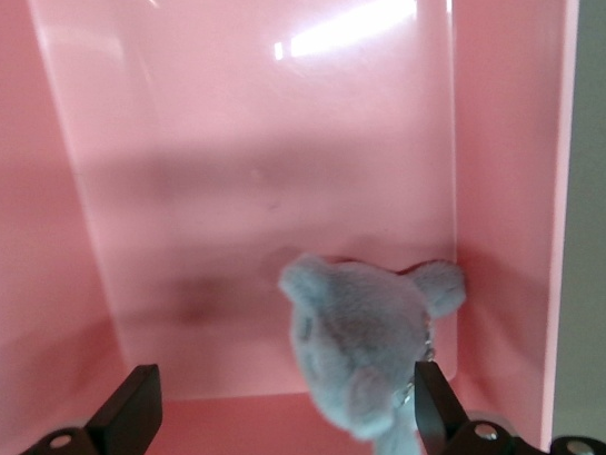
What's the depth of the spot at [375, 375] in this frame?
(A) 74 mm (B) 181 mm (C) 48 mm (D) 116 mm
Answer:
(B) 181 mm
Is the spot at [529, 154] further away from the camera than the spot at [85, 412]?
(A) No (B) Yes
Answer:
(A) No
Check which of the spot at [156, 312] and the spot at [29, 178] is farther from the camera.
(A) the spot at [29, 178] (B) the spot at [156, 312]
Answer:
(B) the spot at [156, 312]
From this vantage point, how far off is the spot at [256, 300]?
(A) 449 mm (B) 270 mm
Answer:
(B) 270 mm
What's the depth to the spot at [215, 216]?
(A) 147 mm (B) 254 mm
Answer:
(B) 254 mm
Work out how far the spot at [156, 312] is from the spot at [85, 412].
(A) 134 mm (B) 66 mm
Answer:
(B) 66 mm
